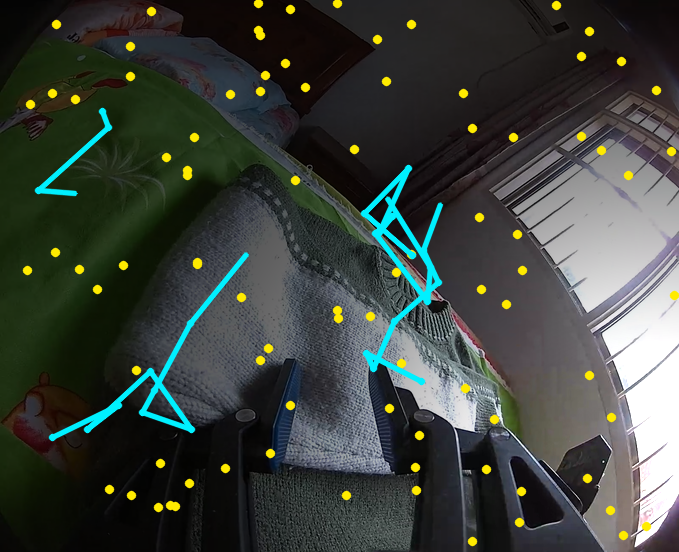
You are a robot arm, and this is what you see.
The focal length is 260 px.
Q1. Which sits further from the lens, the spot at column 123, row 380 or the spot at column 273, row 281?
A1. Between the spot at column 273, row 281 and the spot at column 123, row 380, the object deeper in the scene is the spot at column 273, row 281.

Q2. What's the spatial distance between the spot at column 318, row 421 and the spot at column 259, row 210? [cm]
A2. The distance separating the spot at column 318, row 421 and the spot at column 259, row 210 is roughly 11.2cm.

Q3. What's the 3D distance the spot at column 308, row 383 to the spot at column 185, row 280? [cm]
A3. The distance from the spot at column 308, row 383 to the spot at column 185, row 280 is 7.1cm.

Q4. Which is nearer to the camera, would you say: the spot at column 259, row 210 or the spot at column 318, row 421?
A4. Out of the spot at column 259, row 210 and the spot at column 318, row 421, closest to the camera is the spot at column 318, row 421.

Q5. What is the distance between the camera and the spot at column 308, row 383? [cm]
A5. The z-distance from the camera to the spot at column 308, row 383 is 11.7cm.

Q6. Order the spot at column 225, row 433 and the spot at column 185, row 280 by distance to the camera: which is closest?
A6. Measured from the camera, the closer of the spot at column 225, row 433 and the spot at column 185, row 280 is the spot at column 225, row 433.

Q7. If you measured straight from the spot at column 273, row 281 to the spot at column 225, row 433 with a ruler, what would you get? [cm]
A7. The spot at column 273, row 281 and the spot at column 225, row 433 sit about 8.3cm from each other.

